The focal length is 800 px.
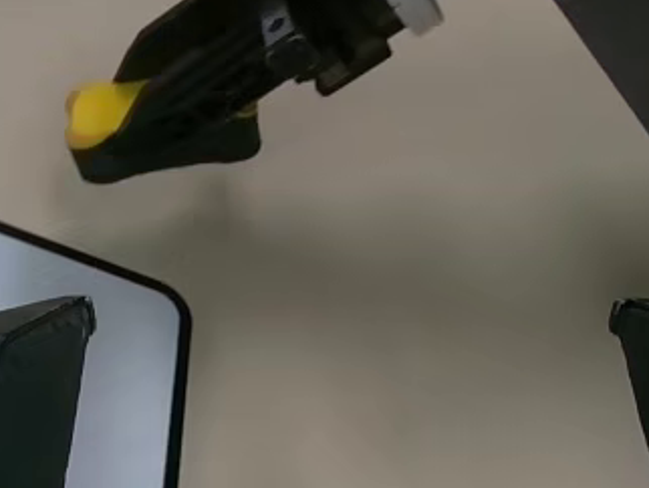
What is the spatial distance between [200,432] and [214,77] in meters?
0.111

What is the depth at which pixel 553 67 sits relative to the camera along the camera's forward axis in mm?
389

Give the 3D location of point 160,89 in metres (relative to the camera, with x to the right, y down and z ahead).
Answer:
(-0.051, -0.048, 0.248)

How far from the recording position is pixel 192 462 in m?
0.242

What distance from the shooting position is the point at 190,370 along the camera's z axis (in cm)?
26.9

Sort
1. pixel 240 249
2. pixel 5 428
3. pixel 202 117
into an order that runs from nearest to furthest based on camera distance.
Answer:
pixel 5 428, pixel 202 117, pixel 240 249

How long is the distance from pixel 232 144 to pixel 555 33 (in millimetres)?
215

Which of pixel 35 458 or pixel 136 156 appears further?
pixel 136 156

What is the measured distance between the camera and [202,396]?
261 mm

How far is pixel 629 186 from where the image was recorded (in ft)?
1.067

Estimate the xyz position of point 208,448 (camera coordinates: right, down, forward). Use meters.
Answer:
(-0.036, 0.064, 0.246)

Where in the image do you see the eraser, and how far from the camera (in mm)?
(103, 117), 272 mm

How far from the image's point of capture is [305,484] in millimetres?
235

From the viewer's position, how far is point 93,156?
0.275m

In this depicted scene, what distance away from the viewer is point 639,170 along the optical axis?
33.2cm

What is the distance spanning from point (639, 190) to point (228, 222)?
0.166 m

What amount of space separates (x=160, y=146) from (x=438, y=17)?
101 mm
